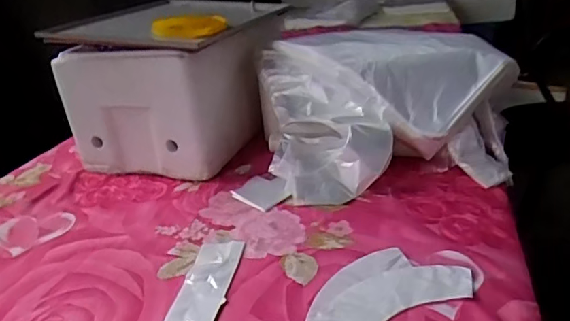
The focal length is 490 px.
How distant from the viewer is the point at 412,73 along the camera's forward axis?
32.60 inches

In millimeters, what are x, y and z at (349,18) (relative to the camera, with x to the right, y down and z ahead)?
(340, -747, 2564)

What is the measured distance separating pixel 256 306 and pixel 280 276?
5.8cm

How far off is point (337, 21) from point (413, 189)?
166.1 cm

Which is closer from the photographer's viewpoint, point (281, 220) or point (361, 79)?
point (281, 220)

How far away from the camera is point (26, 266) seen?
67.8cm

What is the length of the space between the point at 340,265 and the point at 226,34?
1.527ft

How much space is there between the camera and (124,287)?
61.9cm

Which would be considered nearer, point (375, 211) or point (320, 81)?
point (375, 211)

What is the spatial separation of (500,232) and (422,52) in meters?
0.345

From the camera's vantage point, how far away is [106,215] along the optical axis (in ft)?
2.582

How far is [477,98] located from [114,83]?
1.963 ft

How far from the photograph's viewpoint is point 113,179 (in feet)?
2.925

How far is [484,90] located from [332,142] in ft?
0.887

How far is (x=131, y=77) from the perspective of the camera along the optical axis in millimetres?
777

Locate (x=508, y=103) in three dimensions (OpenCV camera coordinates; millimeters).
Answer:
(778, -198, 1703)

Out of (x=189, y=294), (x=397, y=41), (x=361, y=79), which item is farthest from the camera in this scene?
(x=397, y=41)

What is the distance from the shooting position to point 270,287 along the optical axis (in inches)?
23.55

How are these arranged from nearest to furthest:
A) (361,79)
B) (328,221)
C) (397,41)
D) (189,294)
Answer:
(189,294) < (328,221) < (361,79) < (397,41)

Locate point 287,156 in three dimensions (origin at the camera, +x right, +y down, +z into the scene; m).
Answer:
(0.004, -0.006, 0.778)

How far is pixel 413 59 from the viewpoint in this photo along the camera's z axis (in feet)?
2.743

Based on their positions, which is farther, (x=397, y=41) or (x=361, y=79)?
(x=397, y=41)

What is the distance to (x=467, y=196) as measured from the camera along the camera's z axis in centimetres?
74.8
